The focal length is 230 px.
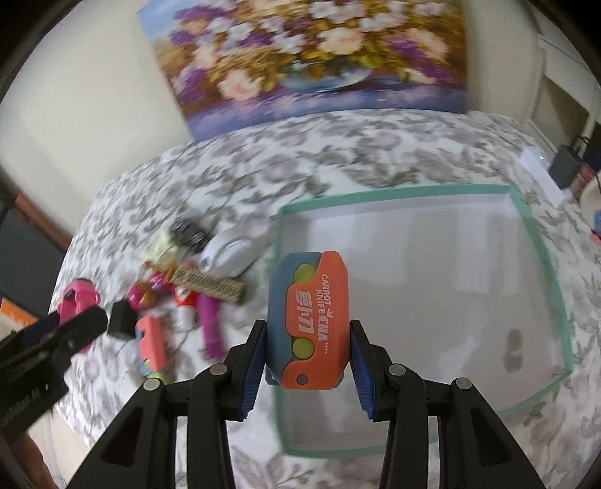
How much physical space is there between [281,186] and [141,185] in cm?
38.2

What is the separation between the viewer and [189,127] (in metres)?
0.402

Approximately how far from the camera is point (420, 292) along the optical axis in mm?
194

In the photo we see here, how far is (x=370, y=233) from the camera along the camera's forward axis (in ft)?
0.759

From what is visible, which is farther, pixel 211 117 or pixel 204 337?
pixel 211 117

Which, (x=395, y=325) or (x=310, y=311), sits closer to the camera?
(x=310, y=311)

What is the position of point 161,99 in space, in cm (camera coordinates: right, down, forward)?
(-33.4, -38.8, 35.8)

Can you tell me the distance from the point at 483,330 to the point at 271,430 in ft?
0.704

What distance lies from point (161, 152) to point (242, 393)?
0.644 meters

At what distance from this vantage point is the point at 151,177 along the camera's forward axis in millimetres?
423

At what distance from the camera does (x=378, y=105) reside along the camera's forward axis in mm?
345

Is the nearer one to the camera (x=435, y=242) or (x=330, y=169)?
(x=435, y=242)

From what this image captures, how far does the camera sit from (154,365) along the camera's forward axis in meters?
0.198

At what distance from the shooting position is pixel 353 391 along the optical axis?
170mm

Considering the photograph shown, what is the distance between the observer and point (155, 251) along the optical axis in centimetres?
26.6

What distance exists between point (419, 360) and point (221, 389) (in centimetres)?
16.6

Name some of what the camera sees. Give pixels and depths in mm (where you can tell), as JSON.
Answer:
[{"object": "woven strip", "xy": [210, 287], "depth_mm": 223}, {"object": "white mouse", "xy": [229, 251], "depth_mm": 230}, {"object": "tray", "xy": [540, 270]}, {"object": "watch", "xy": [78, 297]}]

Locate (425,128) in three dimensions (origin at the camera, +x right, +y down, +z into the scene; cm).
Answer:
(20.5, -23.0, 30.1)
